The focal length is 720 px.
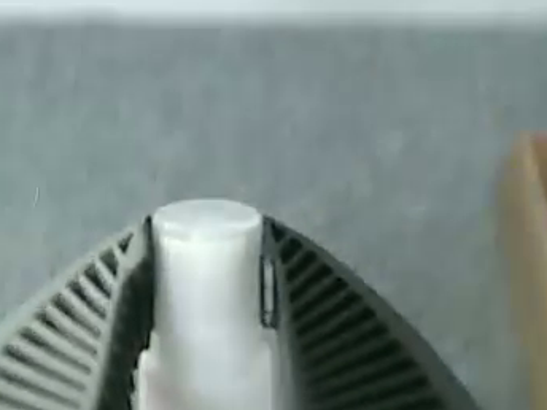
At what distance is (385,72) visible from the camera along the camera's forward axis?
542 mm

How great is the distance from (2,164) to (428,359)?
16.18 inches

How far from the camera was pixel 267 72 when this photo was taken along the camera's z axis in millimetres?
528

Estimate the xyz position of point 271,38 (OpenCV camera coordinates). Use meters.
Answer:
(-0.002, -0.129, 0.549)

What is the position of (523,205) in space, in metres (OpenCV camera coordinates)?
(0.146, 0.000, 0.426)

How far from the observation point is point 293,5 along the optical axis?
0.58 meters

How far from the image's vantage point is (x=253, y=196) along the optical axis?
45.8 centimetres

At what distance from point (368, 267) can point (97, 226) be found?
16.6 cm

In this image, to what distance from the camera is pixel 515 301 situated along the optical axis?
42.8 cm

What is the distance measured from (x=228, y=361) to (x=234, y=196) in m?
0.33

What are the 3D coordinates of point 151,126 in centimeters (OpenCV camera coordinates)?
(-8.3, -5.4, 48.5)

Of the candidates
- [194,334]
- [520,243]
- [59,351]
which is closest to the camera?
[59,351]

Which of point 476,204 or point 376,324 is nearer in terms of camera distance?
point 376,324

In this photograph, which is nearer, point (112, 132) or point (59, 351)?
point (59, 351)

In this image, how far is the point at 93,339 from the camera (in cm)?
10.0

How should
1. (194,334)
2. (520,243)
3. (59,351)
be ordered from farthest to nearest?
(520,243) > (194,334) > (59,351)

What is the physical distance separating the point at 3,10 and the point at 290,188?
28.4 cm

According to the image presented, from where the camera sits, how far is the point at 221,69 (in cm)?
52.5

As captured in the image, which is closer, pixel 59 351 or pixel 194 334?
pixel 59 351

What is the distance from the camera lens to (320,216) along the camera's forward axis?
17.92 inches

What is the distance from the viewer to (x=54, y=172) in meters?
0.46

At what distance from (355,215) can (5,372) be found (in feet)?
1.24

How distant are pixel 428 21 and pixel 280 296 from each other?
0.51 metres
